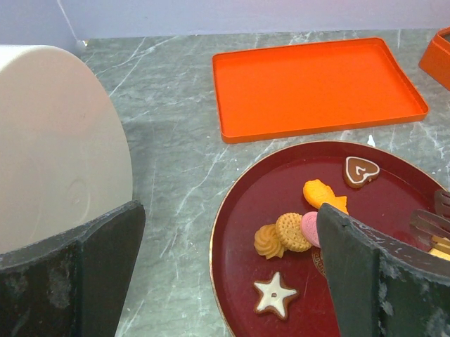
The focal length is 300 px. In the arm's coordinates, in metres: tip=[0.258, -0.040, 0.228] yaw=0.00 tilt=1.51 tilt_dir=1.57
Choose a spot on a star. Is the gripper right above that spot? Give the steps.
Star: at (276, 294)
Going straight down, the gripper lands at: (238, 302)
Gap right in the picture ≈ 0.040 m
Gap up in the picture ≈ 0.006 m
Picture right, in the arm's axes = (cos(yaw), sin(yaw)) = (cos(0.00), sin(0.00)) = (1.000, 0.000)
Picture up, in the arm's axes = (-sin(yaw), cos(yaw)) = (0.000, 1.000)
Move = gap right · picture right + gap up · picture up = 0.040 · (1.000, 0.000) + 0.006 · (0.000, 1.000) = (0.040, 0.006) m
New position = tip + move = (0.258, -0.040) + (0.040, 0.006) = (0.298, -0.034) m
Distance to move = √(0.040² + 0.006²) = 0.040 m
Lined up (within 0.02 m)? 0.040 ≥ 0.02, so no
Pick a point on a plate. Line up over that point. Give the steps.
Plate: at (264, 196)
Going straight down, the gripper lands at: (238, 302)
Gap right in the picture ≈ 0.030 m
Gap up in the picture ≈ 0.130 m
Picture right, in the arm's axes = (cos(yaw), sin(yaw)) = (cos(0.00), sin(0.00)) = (1.000, 0.000)
Picture up, in the arm's axes = (-sin(yaw), cos(yaw)) = (0.000, 1.000)
Move = gap right · picture right + gap up · picture up = 0.030 · (1.000, 0.000) + 0.130 · (0.000, 1.000) = (0.030, 0.130) m
New position = tip + move = (0.258, -0.040) + (0.030, 0.130) = (0.288, 0.090) m
Distance to move = √(0.030² + 0.130²) = 0.133 m
Lined up before the move (within 0.02 m)? 0.133 ≥ 0.02, so no
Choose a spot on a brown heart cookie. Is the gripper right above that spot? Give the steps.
Brown heart cookie: at (361, 171)
Going straight down, the gripper lands at: (238, 302)
Gap right in the picture ≈ 0.160 m
Gap up in the picture ≈ 0.160 m
Picture right, in the arm's axes = (cos(yaw), sin(yaw)) = (cos(0.00), sin(0.00)) = (1.000, 0.000)
Picture up, in the arm's axes = (-sin(yaw), cos(yaw)) = (0.000, 1.000)
Move = gap right · picture right + gap up · picture up = 0.160 · (1.000, 0.000) + 0.160 · (0.000, 1.000) = (0.160, 0.160) m
New position = tip + move = (0.258, -0.040) + (0.160, 0.160) = (0.418, 0.120) m
Distance to move = √(0.160² + 0.160²) = 0.226 m
Lined up (within 0.02 m)? 0.226 ≥ 0.02, so no
